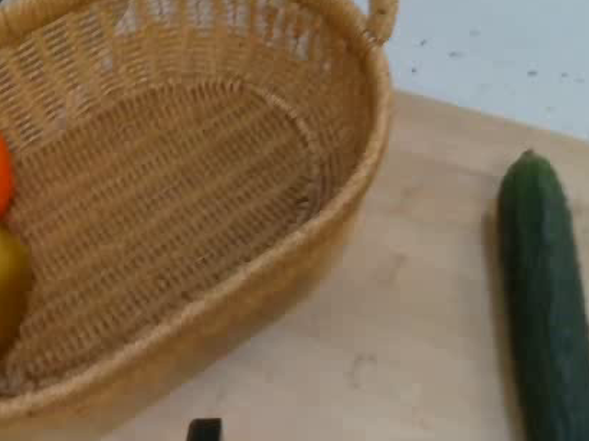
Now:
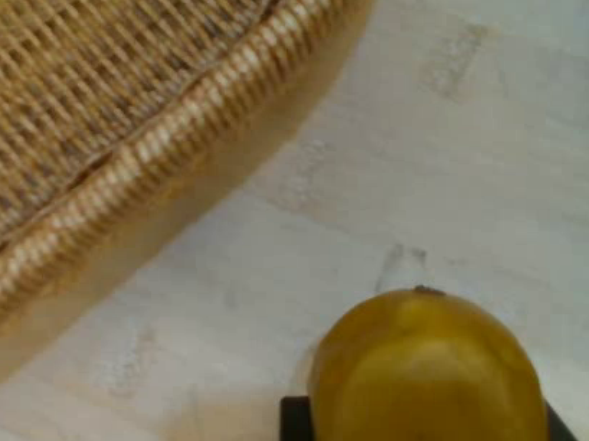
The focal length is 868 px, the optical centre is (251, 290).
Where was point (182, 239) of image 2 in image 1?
[242, 346]
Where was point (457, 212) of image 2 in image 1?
[390, 338]
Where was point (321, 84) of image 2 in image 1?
[321, 275]
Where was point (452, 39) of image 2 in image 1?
[389, 259]
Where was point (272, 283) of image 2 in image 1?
[291, 369]
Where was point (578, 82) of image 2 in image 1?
[450, 282]
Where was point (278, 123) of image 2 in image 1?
[298, 292]
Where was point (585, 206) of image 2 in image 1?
[454, 338]
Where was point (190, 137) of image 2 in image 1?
[271, 265]
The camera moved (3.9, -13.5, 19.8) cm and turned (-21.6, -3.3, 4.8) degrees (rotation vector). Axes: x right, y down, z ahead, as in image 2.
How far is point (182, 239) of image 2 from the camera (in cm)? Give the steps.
In image 1: (242, 346)
Lens distortion: small
Without the rotation = (242, 346) rotated by (21.6, 3.3, -4.8) degrees = (284, 8)
Shift in y = 8 - 239 = -231 px
Pixels from centre = 8 - 290 = -282 px
Depth = (focal length * move down - pixels from centre * move ahead) / shift = (868 * (-13.5) - (-282) * 19.8) / (-231) = (-11718 - (-5583.6)) / (-231) = -6134.4 / (-231) = 26.6 cm
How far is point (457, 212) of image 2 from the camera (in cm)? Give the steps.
In image 1: (390, 338)
Lens distortion: small
Without the rotation = (390, 338) rotated by (21.6, 3.3, -4.8) degrees = (441, -16)
Shift in y = -16 - 212 = -228 px
Pixels from centre = -16 - 290 = -306 px
Depth = (focal length * move down - pixels from centre * move ahead) / shift = (868 * (-13.5) - (-306) * 19.8) / (-228) = (-11718 - (-6058.8)) / (-228) = -5659.2 / (-228) = 24.8 cm
